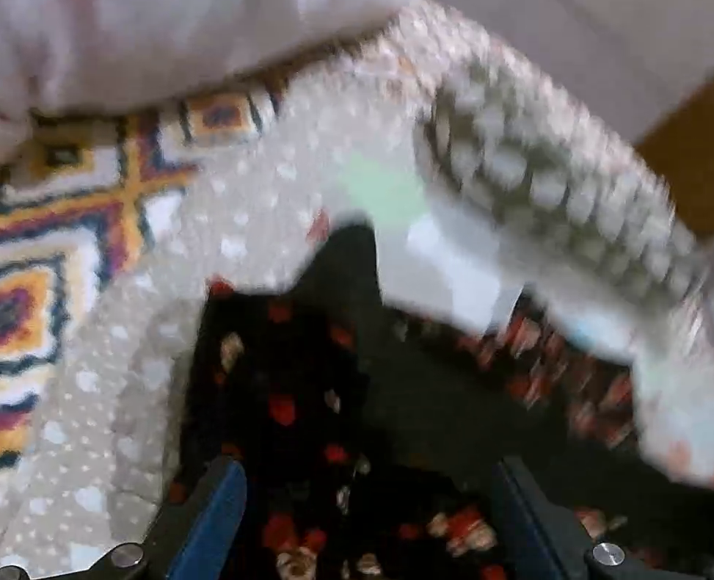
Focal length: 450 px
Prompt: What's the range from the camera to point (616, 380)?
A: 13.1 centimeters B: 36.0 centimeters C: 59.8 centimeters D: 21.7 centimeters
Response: B: 36.0 centimeters

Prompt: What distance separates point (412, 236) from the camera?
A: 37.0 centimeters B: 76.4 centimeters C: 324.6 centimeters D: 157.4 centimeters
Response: A: 37.0 centimeters

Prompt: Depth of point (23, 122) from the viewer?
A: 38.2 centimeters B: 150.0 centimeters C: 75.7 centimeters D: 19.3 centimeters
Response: D: 19.3 centimeters

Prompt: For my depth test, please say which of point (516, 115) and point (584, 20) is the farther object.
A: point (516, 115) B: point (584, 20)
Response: B: point (584, 20)

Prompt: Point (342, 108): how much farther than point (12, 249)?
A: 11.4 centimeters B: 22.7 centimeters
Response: B: 22.7 centimeters

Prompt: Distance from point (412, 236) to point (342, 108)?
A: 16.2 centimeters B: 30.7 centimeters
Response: A: 16.2 centimeters

